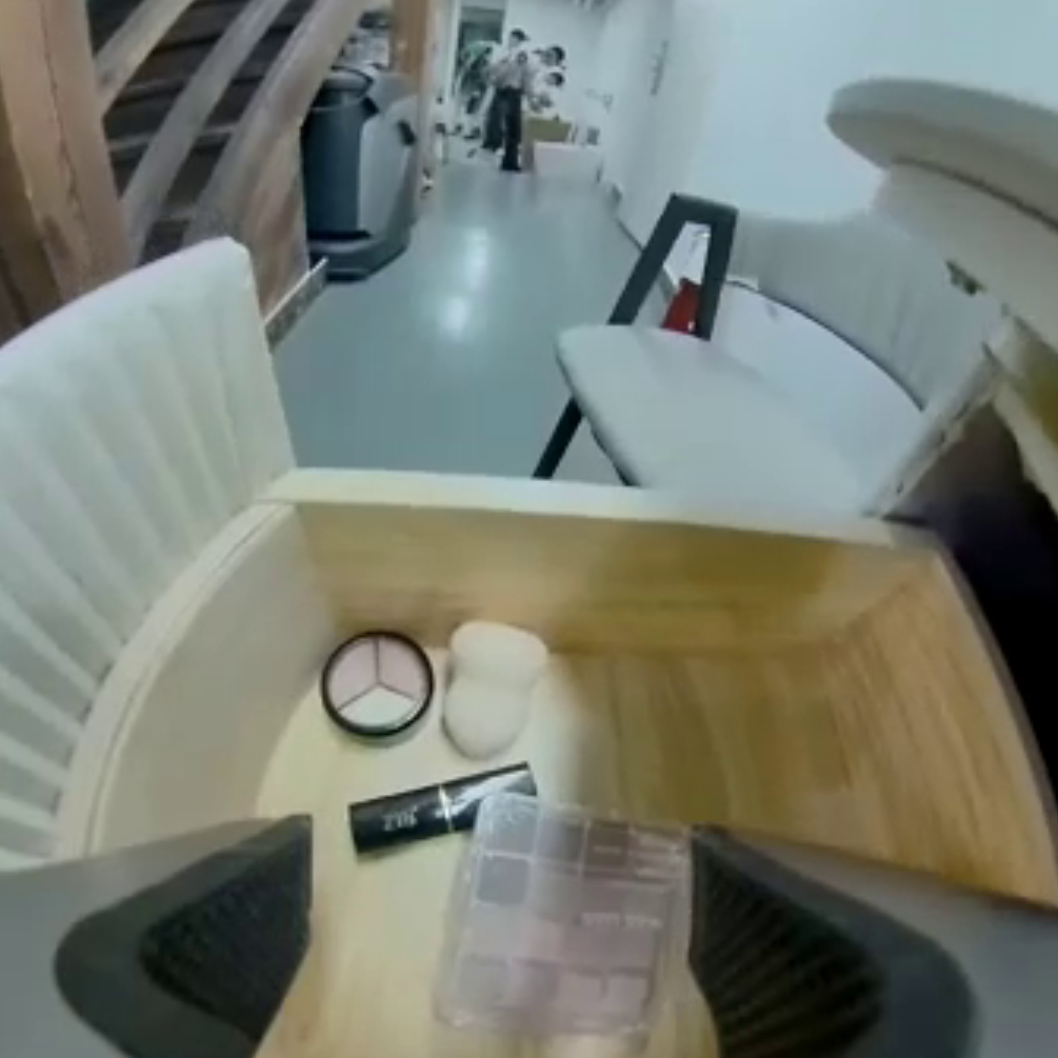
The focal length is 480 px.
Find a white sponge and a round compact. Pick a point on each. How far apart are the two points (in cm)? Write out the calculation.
White sponge: at (494, 683), depth ≈ 19.1 cm
Round compact: at (380, 683), depth ≈ 20.6 cm
Difference across the image ≈ 5.1 cm
Depth difference = 20.6 - 19.1 = 1.5 cm
Distance = √(difference across the image² + depth difference²) = √(5.1² + 1.5²) = 5.3 cm
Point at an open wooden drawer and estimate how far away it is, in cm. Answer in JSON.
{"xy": [585, 547], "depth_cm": 16.8}
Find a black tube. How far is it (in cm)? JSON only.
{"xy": [443, 810], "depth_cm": 18.2}
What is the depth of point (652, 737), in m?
0.22
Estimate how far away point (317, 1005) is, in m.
0.14
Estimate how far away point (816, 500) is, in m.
0.49
